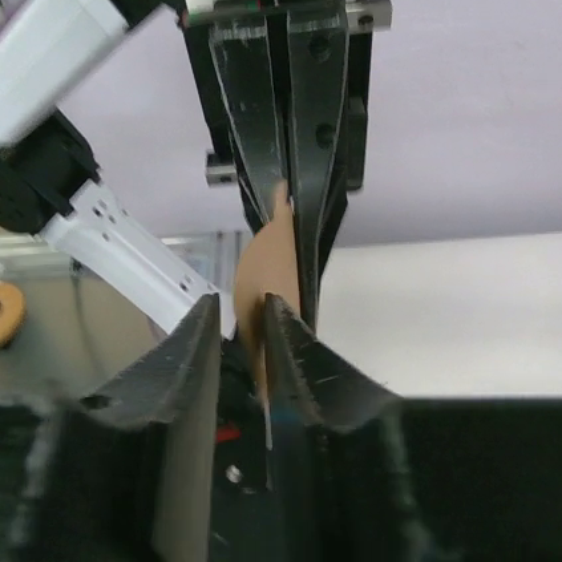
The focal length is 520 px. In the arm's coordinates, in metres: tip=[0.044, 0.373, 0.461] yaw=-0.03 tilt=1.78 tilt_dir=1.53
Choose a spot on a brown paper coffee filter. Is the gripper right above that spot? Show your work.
Brown paper coffee filter: pixel (267, 270)
Where the gripper would land: below the image
Gap right in the image ≈ 0.007 m
Gap up in the image ≈ 0.018 m
Image right, in the arm's axes = (cos(yaw), sin(yaw)) = (cos(-0.03), sin(-0.03)) = (1.000, -0.030)
Image up, in the arm's axes = (-sin(yaw), cos(yaw)) = (0.030, 1.000)
Move = gap right * image right + gap up * image up = 0.007 * (1.000, -0.030) + 0.018 * (0.030, 1.000) = (0.008, 0.018) m
New position = tip + move = (0.044, 0.373) + (0.008, 0.018) = (0.052, 0.391) m
Length of the move = sqrt(0.008^2 + 0.018^2) = 0.01970 m
Lined up (within 0.02 m)? 0.01970 < 0.02, so yes
